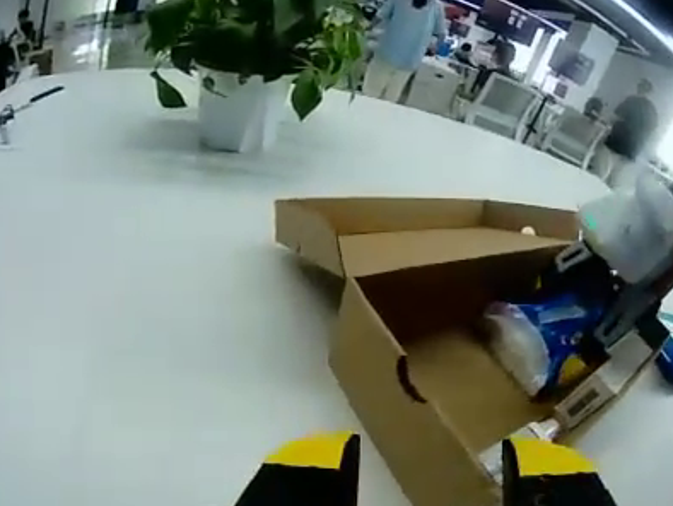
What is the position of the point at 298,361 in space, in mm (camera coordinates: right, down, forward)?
(-32, 83, 271)

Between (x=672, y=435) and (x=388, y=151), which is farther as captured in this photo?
(x=388, y=151)

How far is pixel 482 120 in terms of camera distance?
2.42 metres

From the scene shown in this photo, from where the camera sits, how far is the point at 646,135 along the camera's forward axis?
2268 millimetres

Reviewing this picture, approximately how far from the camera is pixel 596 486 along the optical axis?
0.06 metres

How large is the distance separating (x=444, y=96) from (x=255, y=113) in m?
2.71

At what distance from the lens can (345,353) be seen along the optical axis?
0.24m

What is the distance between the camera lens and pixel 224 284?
0.32 metres

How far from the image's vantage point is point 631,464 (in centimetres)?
20.7

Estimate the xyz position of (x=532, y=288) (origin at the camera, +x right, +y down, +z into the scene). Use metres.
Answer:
(0.206, 0.037, 0.340)

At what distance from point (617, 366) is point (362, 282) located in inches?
9.01

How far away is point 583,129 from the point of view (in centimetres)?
248.3

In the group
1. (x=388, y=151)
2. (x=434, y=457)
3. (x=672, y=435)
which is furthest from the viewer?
(x=388, y=151)

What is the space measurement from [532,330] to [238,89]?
465 mm

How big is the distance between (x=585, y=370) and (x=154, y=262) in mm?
421

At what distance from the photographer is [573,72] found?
8.761 feet

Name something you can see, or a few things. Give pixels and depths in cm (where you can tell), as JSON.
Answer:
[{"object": "brown cardboard shoe box", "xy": [381, 399], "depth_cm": 20.2}, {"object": "white table", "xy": [91, 305]}, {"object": "blue-and-white soft pack", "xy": [544, 339], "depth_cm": 26.3}, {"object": "potted plant", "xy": [253, 40], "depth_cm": 38.4}]

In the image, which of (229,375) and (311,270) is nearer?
(229,375)
